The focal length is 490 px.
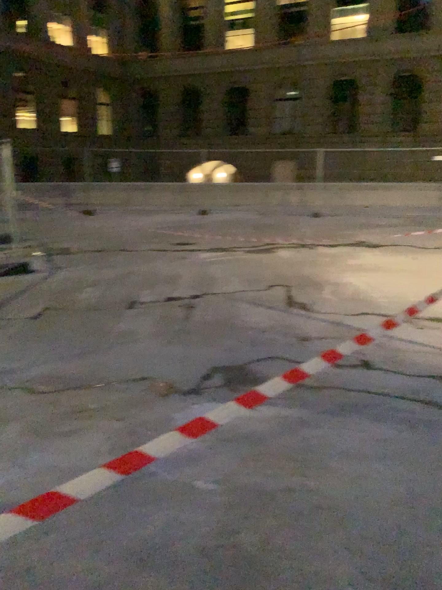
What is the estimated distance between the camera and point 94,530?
221 centimetres

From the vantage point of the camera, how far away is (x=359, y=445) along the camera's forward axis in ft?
9.31

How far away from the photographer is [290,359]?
415 centimetres

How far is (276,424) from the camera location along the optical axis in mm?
3068

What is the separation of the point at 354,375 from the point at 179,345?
5.14 ft

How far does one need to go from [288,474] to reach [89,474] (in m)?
1.76

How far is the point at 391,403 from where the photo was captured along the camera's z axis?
3.31 metres

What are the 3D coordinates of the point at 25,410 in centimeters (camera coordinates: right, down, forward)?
(-131, 82, 329)

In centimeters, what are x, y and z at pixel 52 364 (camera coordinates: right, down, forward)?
(-139, 63, 406)

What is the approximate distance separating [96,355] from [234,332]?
132 cm

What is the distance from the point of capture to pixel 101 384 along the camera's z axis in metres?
3.67

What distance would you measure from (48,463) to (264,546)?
130cm

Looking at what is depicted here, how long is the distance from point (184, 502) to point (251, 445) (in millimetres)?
608

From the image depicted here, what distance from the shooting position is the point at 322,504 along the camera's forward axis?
92.4 inches

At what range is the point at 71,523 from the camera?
89.3 inches

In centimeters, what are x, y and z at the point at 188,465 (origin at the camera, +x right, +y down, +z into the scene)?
(-17, 98, 270)

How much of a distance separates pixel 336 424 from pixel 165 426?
3.51 feet

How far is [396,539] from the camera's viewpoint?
2.12 m
